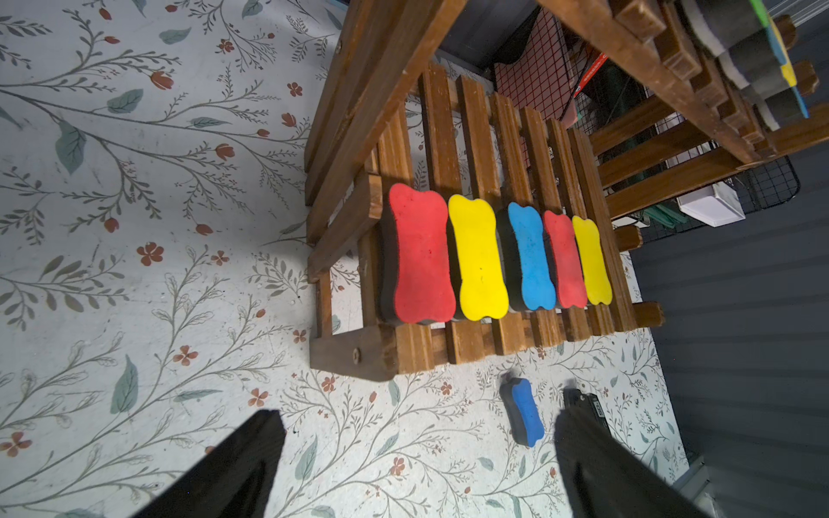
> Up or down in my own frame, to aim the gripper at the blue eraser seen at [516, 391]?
Down
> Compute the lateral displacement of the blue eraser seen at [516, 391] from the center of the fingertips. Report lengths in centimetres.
Right 12.4 centimetres
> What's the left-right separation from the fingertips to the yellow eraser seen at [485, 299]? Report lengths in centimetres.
Right 4.1 centimetres
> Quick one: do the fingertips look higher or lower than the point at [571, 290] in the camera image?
Lower
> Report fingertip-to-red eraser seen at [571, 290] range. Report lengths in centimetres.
16.2 centimetres
